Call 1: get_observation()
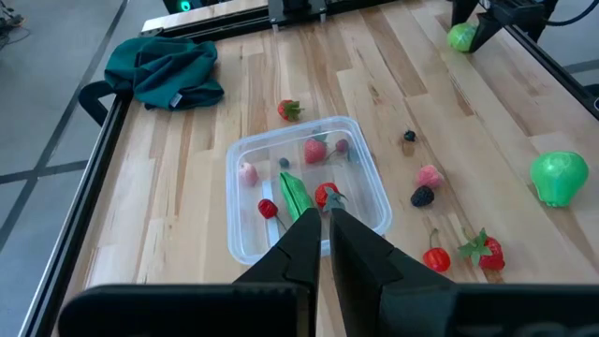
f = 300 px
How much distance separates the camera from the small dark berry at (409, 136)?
about 439 mm
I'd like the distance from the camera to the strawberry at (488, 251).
about 311 mm
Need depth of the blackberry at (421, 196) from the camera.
about 368 mm
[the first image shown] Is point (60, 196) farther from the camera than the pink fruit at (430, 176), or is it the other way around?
point (60, 196)
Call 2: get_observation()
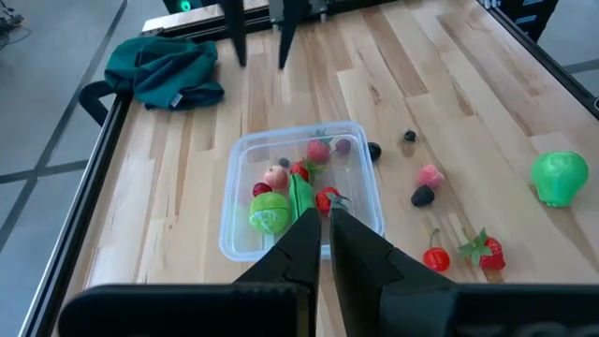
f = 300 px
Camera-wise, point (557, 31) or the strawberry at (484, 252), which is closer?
the strawberry at (484, 252)
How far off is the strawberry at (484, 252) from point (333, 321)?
about 173 mm
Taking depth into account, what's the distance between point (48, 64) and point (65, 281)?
about 3444 mm
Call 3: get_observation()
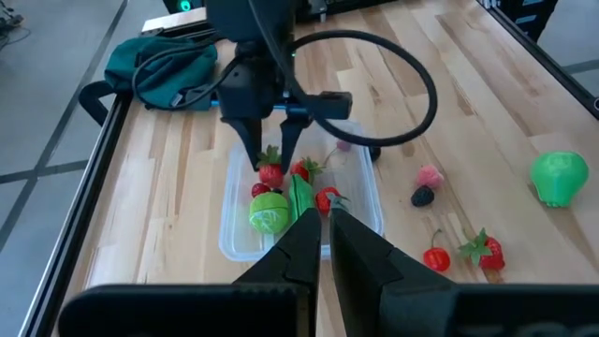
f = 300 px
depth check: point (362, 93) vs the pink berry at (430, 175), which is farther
point (362, 93)
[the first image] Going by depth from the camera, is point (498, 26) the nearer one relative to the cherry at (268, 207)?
no
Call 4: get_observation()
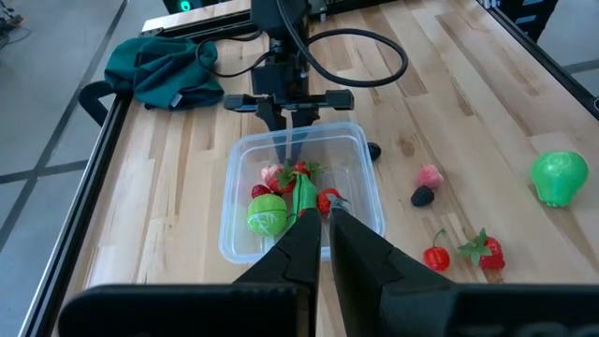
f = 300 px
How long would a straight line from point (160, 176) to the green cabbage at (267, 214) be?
about 205 mm
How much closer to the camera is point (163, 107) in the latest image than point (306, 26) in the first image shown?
151 mm
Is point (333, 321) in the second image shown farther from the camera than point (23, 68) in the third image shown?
no
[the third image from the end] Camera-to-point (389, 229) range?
about 367 mm
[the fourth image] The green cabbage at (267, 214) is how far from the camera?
about 351 mm
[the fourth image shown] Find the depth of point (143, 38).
about 629 mm
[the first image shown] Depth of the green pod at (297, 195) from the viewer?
about 394 mm
